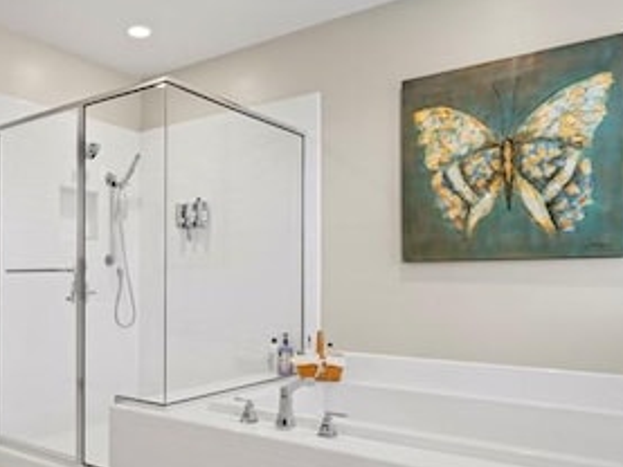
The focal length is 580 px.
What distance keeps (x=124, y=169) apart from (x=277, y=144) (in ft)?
3.01

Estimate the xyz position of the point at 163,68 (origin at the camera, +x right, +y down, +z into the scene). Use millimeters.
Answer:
(-1076, -1153, 4069)

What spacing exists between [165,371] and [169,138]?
3.97 feet

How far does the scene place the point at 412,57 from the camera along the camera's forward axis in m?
3.26

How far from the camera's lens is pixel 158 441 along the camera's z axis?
7.44 ft

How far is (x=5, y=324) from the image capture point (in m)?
3.08

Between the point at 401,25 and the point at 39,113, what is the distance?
2009 mm

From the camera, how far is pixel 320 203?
3.45 metres

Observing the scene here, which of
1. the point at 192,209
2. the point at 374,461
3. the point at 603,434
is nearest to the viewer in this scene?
the point at 374,461

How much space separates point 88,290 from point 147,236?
43cm

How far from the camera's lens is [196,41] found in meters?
3.68

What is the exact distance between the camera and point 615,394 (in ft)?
8.85

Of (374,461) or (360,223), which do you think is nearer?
(374,461)

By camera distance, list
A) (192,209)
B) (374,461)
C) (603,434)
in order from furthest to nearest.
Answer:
1. (192,209)
2. (603,434)
3. (374,461)

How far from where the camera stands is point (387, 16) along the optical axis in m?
3.35

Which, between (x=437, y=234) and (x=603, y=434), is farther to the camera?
(x=437, y=234)

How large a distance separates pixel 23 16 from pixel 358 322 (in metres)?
2.55

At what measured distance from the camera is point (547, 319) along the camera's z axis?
9.40 feet

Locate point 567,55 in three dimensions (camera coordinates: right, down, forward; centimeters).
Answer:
(105, -76, 291)

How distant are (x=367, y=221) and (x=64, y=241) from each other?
1.69 meters

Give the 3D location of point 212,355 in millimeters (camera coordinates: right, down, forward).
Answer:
(-527, 635, 2916)

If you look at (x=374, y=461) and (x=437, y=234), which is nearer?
(x=374, y=461)

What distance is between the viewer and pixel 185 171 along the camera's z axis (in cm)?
308
